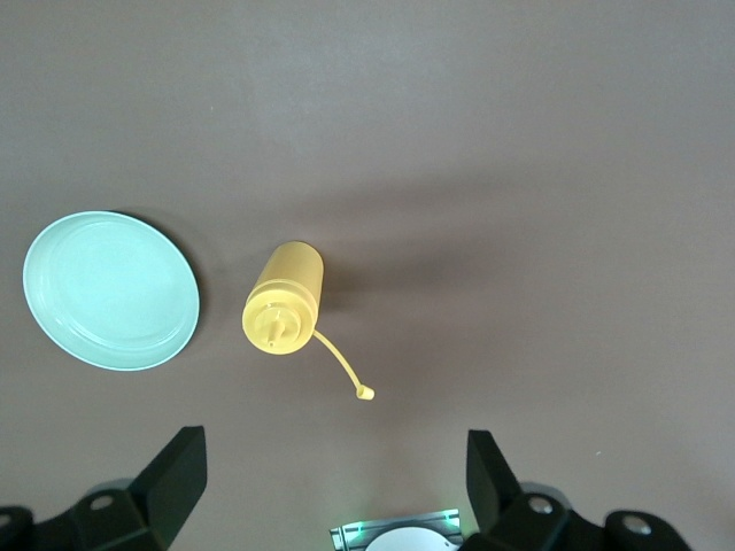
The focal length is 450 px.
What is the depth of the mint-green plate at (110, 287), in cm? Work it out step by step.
True size ≈ 19.9 cm
Edge pixels: (29, 249), (193, 331)
Size in the image = √((193 - 29)² + (331 - 249)²) = 183 px
Distance = focal length × true size / size in the image = 450 × 19.9 / 183 = 48.9 cm
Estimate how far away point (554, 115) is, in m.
0.482
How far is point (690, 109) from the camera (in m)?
0.484
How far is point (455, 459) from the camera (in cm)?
63.6
